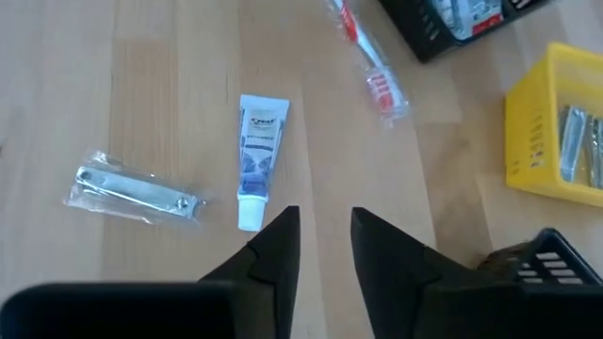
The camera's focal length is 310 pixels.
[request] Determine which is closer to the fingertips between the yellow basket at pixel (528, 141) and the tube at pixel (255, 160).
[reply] the tube
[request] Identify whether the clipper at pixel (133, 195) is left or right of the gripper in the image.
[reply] left
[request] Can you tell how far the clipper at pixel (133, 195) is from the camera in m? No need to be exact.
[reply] about 0.20 m
